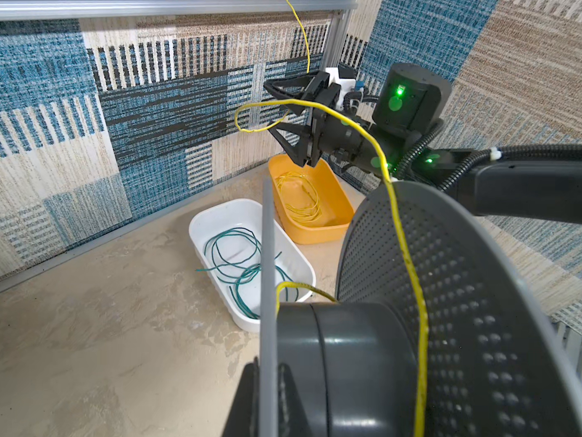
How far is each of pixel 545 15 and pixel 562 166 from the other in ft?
1.22

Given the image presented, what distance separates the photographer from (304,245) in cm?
63.3

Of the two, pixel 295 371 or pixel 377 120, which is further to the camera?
pixel 377 120

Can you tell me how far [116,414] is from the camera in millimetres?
367

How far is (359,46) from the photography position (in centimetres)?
70.9

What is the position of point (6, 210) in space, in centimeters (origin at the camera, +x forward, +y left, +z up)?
(41.6, 45.4, 1.2)

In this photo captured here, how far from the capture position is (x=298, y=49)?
684mm

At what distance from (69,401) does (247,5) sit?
0.61 meters

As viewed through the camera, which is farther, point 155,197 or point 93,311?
point 155,197

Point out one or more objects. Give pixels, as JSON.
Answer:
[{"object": "grey spool", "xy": [451, 302]}, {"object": "yellow cable", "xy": [402, 237]}]

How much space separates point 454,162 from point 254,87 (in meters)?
0.47

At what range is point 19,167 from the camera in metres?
0.40

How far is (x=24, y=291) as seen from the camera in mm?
440

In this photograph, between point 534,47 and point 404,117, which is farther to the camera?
point 534,47

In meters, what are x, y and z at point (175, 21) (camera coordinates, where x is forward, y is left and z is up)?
(0.449, 0.189, 0.301)

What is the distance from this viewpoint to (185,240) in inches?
22.63

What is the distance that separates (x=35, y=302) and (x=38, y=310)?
0.053 ft

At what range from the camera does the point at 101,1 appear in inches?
12.82
